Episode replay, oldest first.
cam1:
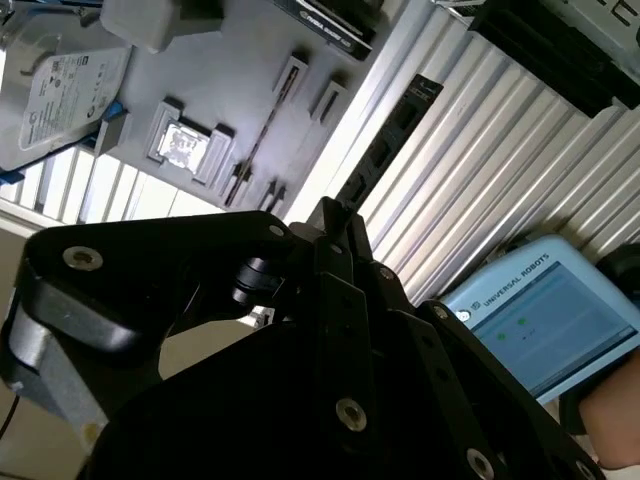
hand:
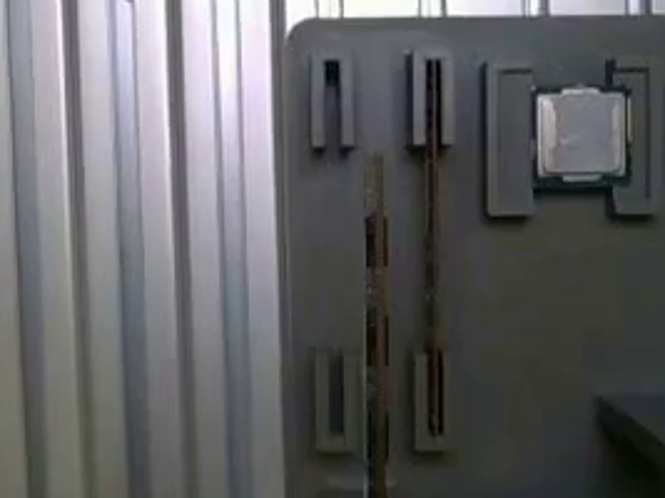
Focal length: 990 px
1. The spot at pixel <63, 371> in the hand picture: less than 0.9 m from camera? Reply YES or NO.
YES.
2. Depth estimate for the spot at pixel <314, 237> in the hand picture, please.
0.372 m.
